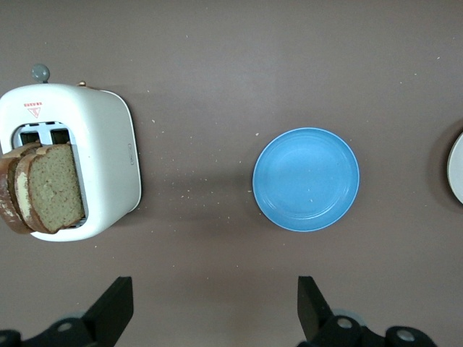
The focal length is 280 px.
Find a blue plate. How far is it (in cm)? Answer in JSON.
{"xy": [306, 178], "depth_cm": 54.0}
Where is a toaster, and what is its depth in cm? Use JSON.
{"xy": [90, 118], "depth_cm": 38.2}
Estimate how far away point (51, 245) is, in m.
0.579
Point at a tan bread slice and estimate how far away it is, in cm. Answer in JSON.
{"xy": [47, 181], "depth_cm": 34.1}
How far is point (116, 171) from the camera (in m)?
0.437
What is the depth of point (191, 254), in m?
0.580
